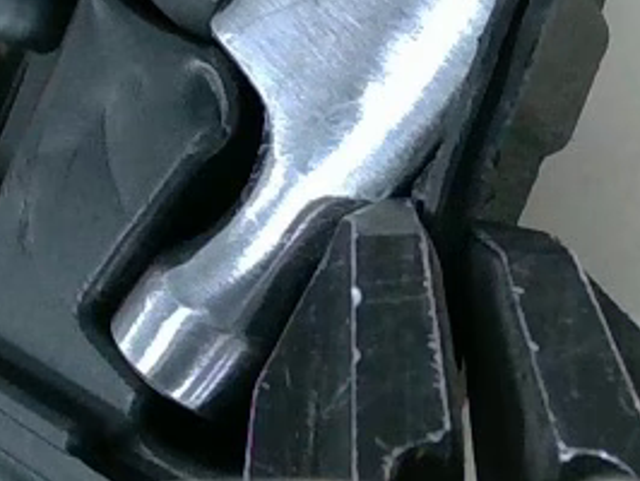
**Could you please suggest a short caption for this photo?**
Metal tool in a dark moulded case

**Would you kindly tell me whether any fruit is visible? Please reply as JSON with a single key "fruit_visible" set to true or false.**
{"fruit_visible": false}

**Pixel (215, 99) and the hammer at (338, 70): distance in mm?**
Somewhere around 20 mm.

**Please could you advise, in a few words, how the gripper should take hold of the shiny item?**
Grip its narrow neck firmly

